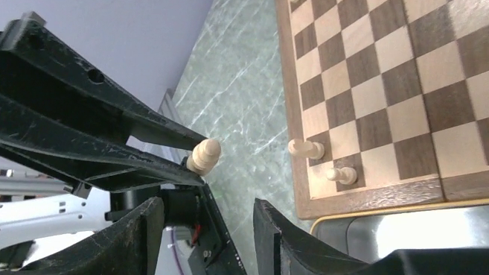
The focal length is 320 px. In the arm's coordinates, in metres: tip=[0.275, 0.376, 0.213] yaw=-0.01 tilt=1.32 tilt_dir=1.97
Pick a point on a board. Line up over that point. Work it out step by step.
Board: at (406, 63)
Where the gripper would land: (422, 216)
Gap right in the image ≈ 0.015 m, ignoring height (the point only appears left of the landing spot because of the viewpoint)
Gap up in the image ≈ 0.119 m
Image right, in the arm's axes = (cos(yaw), sin(yaw)) = (cos(-0.01), sin(-0.01)) = (1.000, -0.010)
Image up, in the arm's axes = (-sin(yaw), cos(yaw)) = (0.010, 1.000)
Move = gap right × image right + gap up × image up = 0.015 × (1.000, -0.010) + 0.119 × (0.010, 1.000) = (0.016, 0.119) m
Goal = tip + move = (0.275, 0.376) + (0.016, 0.119) = (0.291, 0.495) m
Distance to move = √(0.016² + 0.119²) = 0.120 m
Lined up to begin with (within 0.02 m)? 0.120 ≥ 0.02, so no
